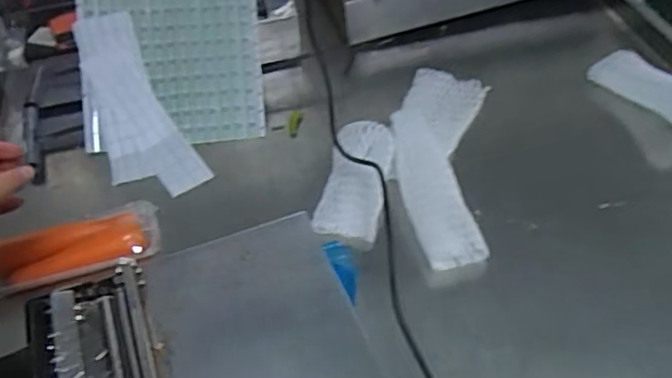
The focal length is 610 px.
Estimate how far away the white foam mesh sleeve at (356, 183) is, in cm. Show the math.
Endpoints: (377, 122), (339, 241)
Real size ~ 17.0 cm
Size in pixels = sqrt((377 - 339)**2 + (241 - 122)**2) = 125 px
Depth = focal length * real size / size in pixels = 610 * 17.0 / 125 = 83.0 cm
